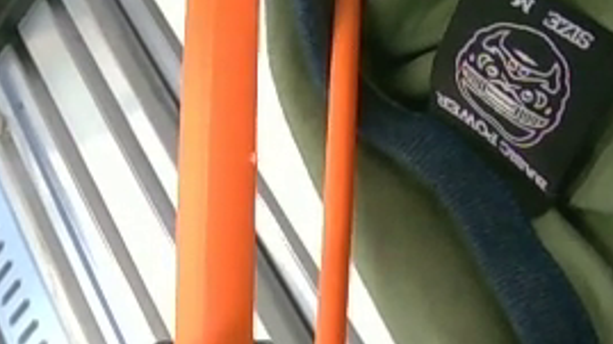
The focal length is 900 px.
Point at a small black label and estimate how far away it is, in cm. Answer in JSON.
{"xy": [529, 74], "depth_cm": 18.4}
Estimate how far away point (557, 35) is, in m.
0.179
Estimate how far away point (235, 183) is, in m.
0.111
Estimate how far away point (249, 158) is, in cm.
11.3
